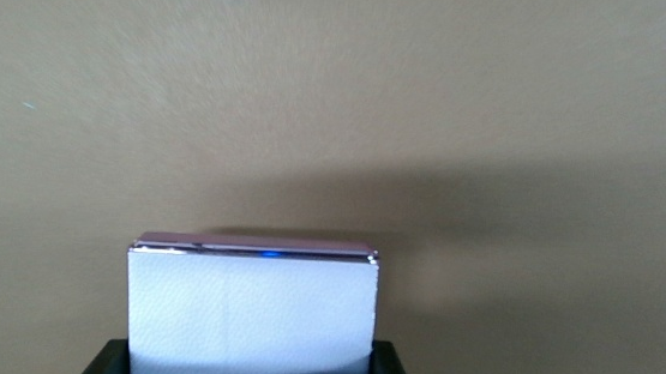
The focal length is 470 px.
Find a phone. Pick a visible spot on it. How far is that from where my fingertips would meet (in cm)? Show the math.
Where the fingertips would meet: pixel (254, 359), depth ~ 16.4 cm
Phone: pixel (251, 329), depth ~ 13.6 cm
Forward = object depth - fingertip depth = 13.6 - 16.4 = -2.8 cm
Right of the fingertips ~ 0.1 cm
Down from the fingertips ~ -1.9 cm
Total distance = sqrt(forward**2 + right**2 + down**2) = sqrt((-2.8)**2 + 0.1**2 + (-1.9)**2) = 3.4 cm
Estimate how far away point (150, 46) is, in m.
0.18
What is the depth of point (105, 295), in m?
0.19
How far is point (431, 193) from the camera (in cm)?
17.8
